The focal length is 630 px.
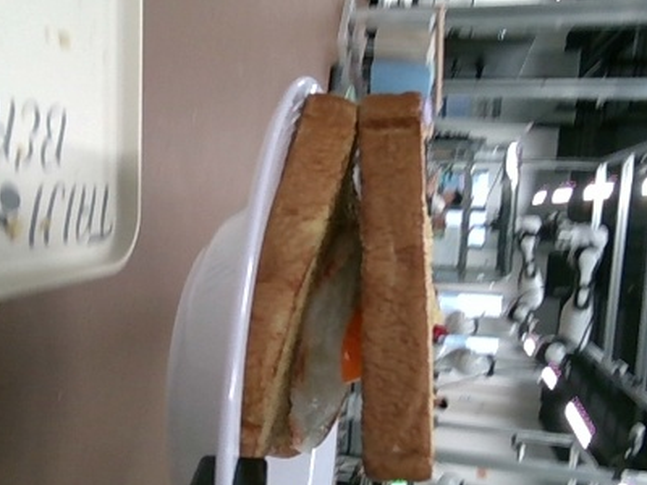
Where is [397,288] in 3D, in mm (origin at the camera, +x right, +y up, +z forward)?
(19, -12, 167)

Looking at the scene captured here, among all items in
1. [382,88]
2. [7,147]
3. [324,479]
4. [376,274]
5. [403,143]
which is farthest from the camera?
[382,88]

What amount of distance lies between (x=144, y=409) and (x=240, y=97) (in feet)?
1.01

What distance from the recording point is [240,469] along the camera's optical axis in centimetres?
14.7

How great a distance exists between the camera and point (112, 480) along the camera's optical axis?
37.3cm

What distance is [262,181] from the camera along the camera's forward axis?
6.68 inches

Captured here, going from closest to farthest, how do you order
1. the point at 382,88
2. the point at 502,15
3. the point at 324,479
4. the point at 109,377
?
the point at 324,479
the point at 109,377
the point at 382,88
the point at 502,15

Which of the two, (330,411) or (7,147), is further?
(7,147)

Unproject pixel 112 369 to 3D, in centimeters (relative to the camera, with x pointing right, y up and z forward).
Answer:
(-12.9, -7.7, 36.9)

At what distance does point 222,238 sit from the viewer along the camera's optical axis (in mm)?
188

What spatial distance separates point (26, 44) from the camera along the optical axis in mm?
277

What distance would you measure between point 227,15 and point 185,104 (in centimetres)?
12.4

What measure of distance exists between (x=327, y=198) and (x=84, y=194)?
0.632 ft

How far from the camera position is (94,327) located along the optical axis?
0.35 meters

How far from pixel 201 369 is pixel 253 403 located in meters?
0.02

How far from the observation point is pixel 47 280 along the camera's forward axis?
0.30 metres

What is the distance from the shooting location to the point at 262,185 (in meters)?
0.17

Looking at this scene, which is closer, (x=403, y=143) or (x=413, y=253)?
(x=413, y=253)

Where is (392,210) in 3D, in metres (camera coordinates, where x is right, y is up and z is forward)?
(0.019, 0.009, 0.182)

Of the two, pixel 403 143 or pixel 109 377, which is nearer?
pixel 403 143

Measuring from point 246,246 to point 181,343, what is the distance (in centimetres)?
4.1

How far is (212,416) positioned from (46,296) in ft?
0.59

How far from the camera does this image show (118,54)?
1.170 ft
